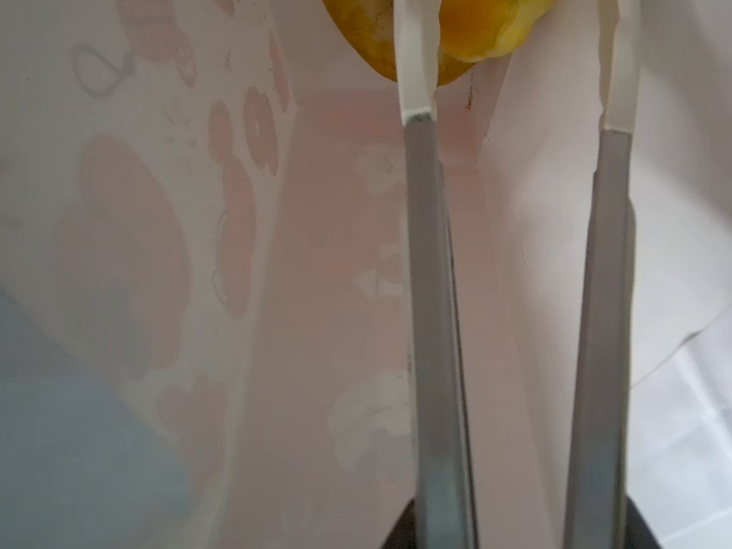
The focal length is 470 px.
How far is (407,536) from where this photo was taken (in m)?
0.085

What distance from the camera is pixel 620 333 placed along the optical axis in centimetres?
7.8

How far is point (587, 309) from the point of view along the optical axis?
0.081 meters

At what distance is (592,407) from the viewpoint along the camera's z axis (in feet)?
0.245

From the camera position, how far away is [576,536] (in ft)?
0.227

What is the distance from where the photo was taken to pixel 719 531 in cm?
14.8

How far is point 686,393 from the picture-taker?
0.508 ft

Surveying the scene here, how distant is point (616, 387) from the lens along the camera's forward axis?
0.245 ft

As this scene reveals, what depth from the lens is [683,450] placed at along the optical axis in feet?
0.522
